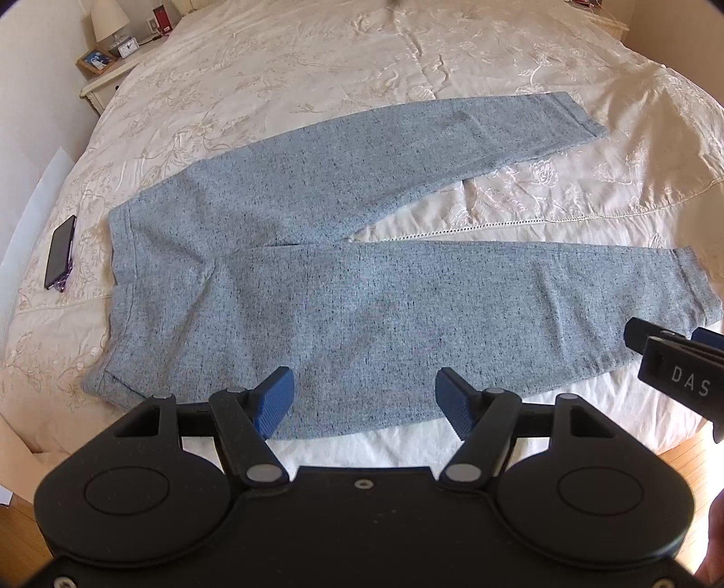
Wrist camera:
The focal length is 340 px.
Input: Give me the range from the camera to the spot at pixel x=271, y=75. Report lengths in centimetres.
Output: 58 centimetres
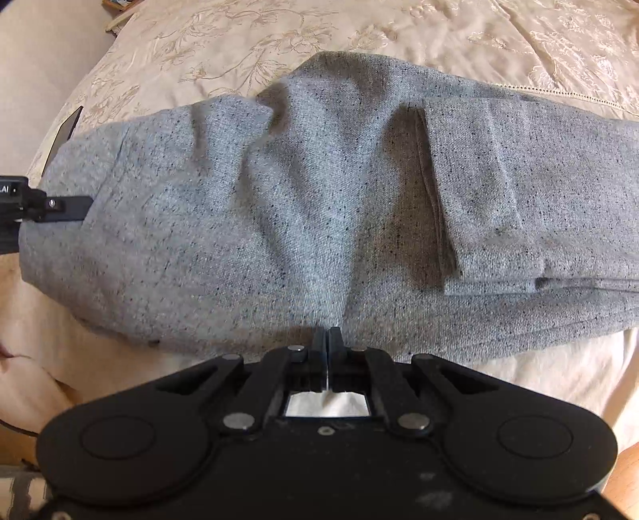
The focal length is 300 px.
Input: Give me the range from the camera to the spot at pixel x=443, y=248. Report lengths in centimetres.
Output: 15 centimetres
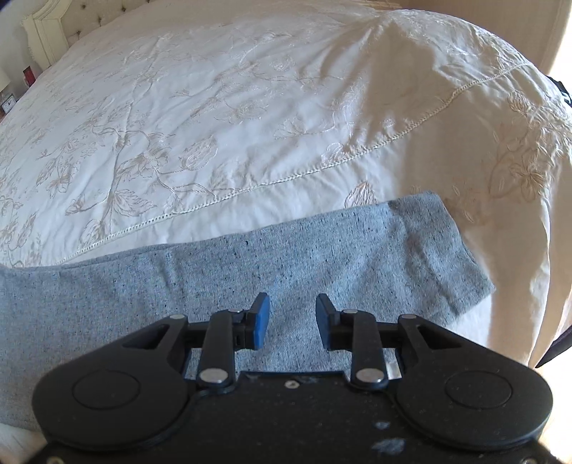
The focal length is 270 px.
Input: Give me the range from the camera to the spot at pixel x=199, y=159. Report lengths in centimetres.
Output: 31 centimetres
